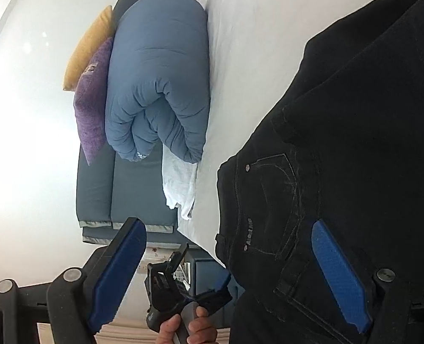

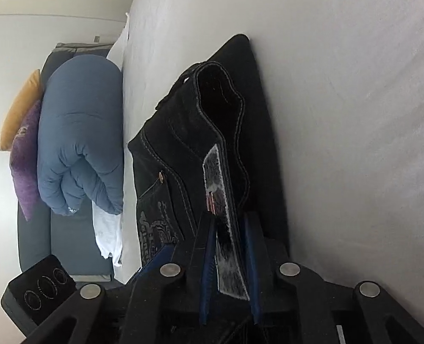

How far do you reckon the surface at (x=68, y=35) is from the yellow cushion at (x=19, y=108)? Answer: approx 5.7ft
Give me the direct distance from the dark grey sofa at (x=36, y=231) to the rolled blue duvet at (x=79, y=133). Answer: roughly 3.5ft
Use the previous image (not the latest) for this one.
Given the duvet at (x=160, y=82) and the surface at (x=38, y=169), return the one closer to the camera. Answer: The duvet at (x=160, y=82).
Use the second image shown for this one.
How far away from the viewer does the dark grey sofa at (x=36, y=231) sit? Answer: Approximately 4.7ft.
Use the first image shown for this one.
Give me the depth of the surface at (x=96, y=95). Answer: Roughly 3.0ft.
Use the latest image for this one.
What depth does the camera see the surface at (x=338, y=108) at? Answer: 0.3ft.
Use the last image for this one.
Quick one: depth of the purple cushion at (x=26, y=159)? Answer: Maybe 2.9ft.
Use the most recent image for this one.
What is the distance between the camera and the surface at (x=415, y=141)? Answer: I'd estimate 0.2ft.
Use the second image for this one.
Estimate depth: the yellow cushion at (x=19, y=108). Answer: 3.2ft.
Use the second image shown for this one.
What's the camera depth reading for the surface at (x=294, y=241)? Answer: 0.4ft or so.
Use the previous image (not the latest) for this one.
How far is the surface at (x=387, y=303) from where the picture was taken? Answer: The depth is 0.2ft.
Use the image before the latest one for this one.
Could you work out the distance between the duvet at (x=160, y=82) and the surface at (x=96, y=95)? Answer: Roughly 1.1ft in a straight line.
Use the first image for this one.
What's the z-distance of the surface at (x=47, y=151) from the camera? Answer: Maybe 6.0ft.
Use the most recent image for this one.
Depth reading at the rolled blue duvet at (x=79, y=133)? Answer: 2.7ft.
